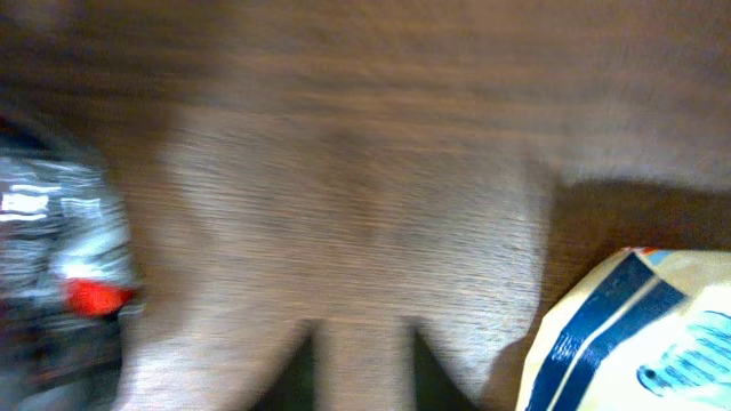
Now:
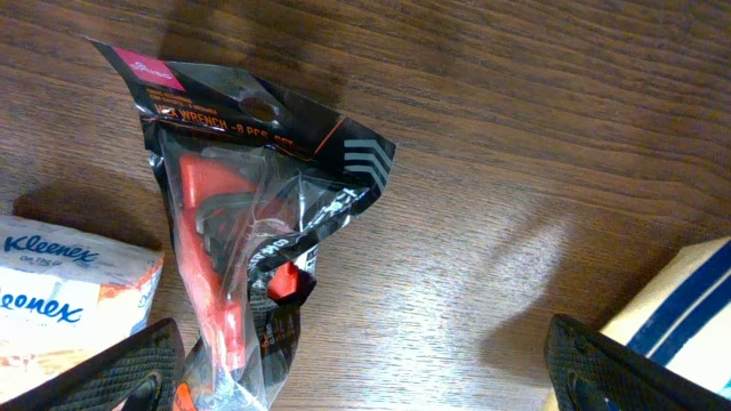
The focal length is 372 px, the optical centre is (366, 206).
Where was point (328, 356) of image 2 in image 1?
[200, 390]
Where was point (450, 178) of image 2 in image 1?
[251, 136]
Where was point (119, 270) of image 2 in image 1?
out of view
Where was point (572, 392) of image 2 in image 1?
on the gripper
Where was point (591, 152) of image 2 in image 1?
[454, 61]
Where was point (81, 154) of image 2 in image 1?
out of view
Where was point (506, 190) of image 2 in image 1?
[340, 142]
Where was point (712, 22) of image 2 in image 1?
out of view
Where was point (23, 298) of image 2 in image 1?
out of view
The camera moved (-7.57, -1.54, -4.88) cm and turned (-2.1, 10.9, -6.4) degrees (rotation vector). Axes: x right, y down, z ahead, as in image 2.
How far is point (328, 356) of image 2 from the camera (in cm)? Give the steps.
Same point in image 1: (200, 390)
Lens distortion: small
Without the rotation = (200, 390) rotated by (2.1, -10.9, 6.4) degrees = (88, 368)
Disparity in x = 88 − 328 = -240 px
Pixels from centre = 88 − 366 = -278 px
Depth = (focal length × move right − pixels from centre × move ahead) ÷ disparity = (372 × (-7.57) − (-278) × (-4.88)) ÷ (-240) = (-2816.04 − 1356.64) ÷ (-240) = -4172.68 ÷ (-240) = 17.4 cm
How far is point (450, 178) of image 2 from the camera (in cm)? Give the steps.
Same point in image 1: (251, 136)
Lens distortion: small
Without the rotation = (251, 136) rotated by (2.1, -10.9, 6.4) degrees = (177, 98)
Disparity in x = 177 − 450 = -273 px
Pixels from centre = 177 − 366 = -189 px
Depth = (focal length × move right − pixels from centre × move ahead) ÷ disparity = (372 × (-7.57) − (-189) × (-4.88)) ÷ (-273) = (-2816.04 − 922.32) ÷ (-273) = -3738.36 ÷ (-273) = 13.7 cm
